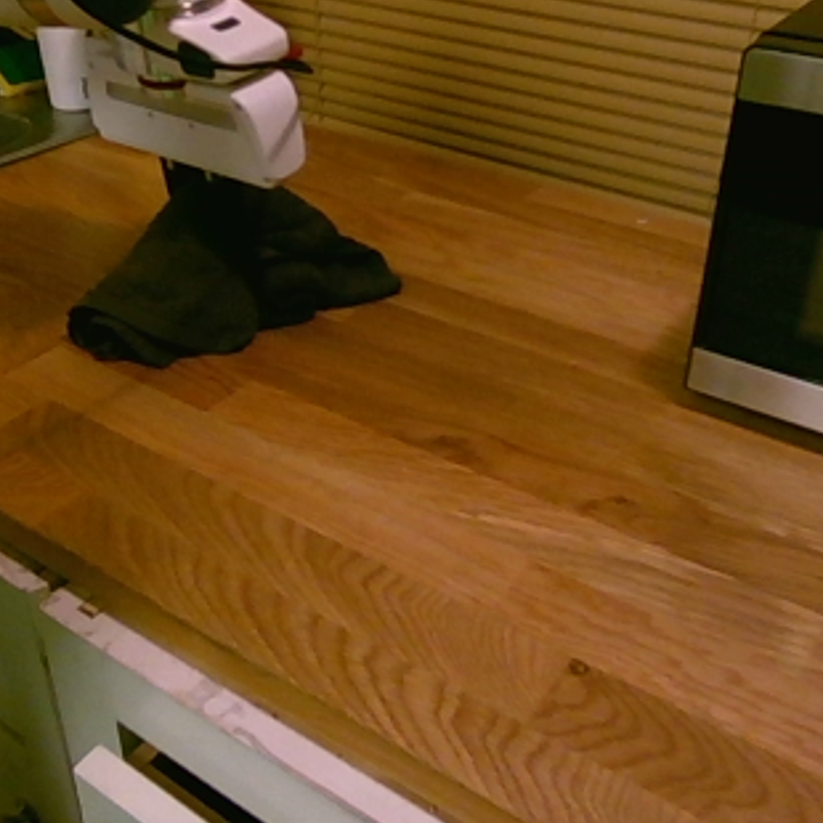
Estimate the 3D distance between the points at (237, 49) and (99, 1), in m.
0.108
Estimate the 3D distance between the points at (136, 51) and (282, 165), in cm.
12.2
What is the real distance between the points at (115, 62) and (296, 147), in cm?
16.3
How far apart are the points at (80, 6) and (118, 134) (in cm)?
21.9
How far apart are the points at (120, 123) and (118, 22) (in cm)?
19.4
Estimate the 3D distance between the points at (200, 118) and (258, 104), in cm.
6.9
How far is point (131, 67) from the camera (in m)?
0.712
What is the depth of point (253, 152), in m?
0.710
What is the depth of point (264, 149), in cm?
69.7
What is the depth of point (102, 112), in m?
0.809
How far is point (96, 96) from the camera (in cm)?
80.3
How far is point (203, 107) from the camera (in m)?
0.728
